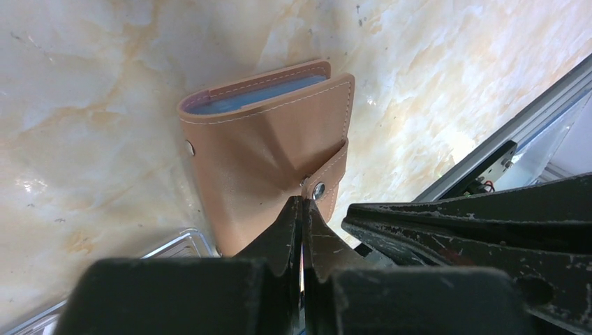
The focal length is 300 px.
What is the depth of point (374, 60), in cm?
16.1
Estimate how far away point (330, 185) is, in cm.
16.3
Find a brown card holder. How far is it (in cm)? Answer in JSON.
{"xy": [270, 146], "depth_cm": 12.6}
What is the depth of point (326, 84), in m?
0.127
